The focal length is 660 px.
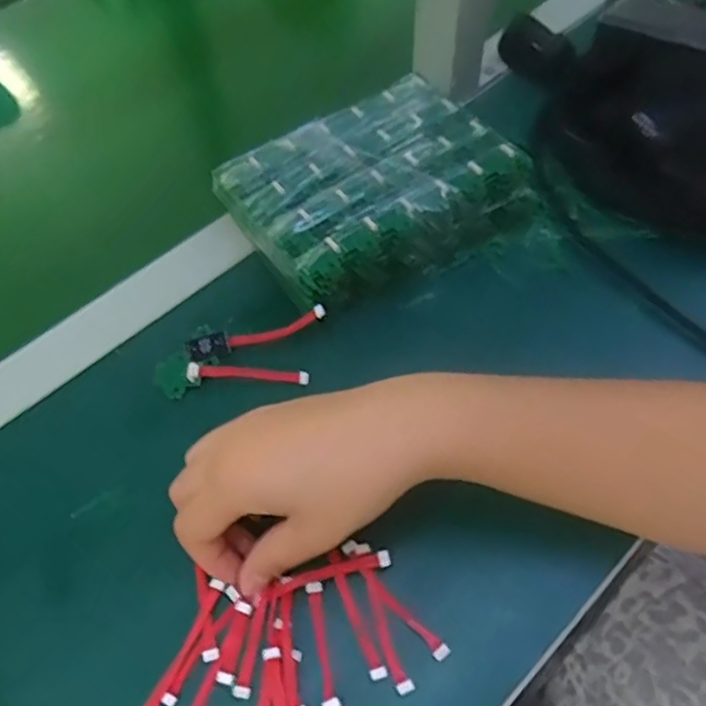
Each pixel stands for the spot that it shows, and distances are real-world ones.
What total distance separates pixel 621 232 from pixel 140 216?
69.5 cm

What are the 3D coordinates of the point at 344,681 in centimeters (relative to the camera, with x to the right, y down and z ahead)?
(-0.4, 15.4, 31.2)

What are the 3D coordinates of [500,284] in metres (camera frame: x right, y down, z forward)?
(0.099, -0.046, 0.446)

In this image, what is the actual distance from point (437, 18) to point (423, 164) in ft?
0.43

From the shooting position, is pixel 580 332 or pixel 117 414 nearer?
pixel 117 414

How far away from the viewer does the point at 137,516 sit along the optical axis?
14.26 inches

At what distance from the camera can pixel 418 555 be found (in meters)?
0.34

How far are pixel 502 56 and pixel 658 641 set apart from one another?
0.46 meters

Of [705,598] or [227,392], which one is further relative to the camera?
[705,598]

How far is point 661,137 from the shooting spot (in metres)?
0.47

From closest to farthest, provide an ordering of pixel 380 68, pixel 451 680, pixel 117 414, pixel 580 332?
pixel 451 680
pixel 117 414
pixel 580 332
pixel 380 68

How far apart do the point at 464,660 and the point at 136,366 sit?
9.81 inches

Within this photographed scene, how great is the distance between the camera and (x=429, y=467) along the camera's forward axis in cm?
30.3

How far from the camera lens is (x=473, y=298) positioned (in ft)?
1.49

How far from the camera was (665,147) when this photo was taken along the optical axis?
466 mm

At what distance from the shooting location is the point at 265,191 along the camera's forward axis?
42.9 cm

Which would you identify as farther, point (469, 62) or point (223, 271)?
point (469, 62)

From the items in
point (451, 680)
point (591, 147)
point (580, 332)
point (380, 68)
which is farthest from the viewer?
point (380, 68)

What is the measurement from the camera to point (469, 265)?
0.45 m

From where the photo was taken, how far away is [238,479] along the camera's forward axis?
0.976 ft

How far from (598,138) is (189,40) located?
0.55m

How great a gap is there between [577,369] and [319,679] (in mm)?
259

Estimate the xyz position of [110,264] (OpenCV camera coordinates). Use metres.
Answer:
(-0.350, -0.129, 0.960)
